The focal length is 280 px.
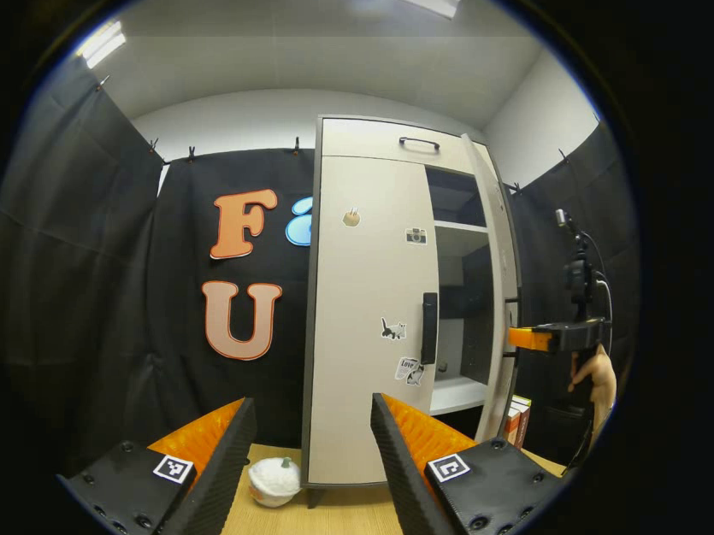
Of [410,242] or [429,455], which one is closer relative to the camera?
[429,455]

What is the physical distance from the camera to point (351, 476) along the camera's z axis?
0.489 meters

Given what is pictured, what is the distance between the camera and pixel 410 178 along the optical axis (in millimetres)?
661

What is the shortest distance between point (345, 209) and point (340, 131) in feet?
0.928

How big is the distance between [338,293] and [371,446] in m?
0.426

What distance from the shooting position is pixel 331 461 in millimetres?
493

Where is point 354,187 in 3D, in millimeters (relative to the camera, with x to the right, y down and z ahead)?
(-1, -220, 639)

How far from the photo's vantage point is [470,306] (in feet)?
2.771

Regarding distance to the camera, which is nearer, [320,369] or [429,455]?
[429,455]

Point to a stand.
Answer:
[581,267]

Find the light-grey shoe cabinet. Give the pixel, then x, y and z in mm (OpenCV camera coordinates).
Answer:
[362,139], at (30, -396, 676)

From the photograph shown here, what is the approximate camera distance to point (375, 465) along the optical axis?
19.88 inches

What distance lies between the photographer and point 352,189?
0.637 metres

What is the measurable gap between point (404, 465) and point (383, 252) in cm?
55.6

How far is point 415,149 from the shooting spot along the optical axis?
679mm

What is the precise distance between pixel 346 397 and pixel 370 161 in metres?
0.644

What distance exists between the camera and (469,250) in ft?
2.717

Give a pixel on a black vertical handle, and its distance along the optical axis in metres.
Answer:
(428, 327), 0.569 metres

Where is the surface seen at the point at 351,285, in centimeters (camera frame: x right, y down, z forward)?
(-1.2, 4.5, 58.7)
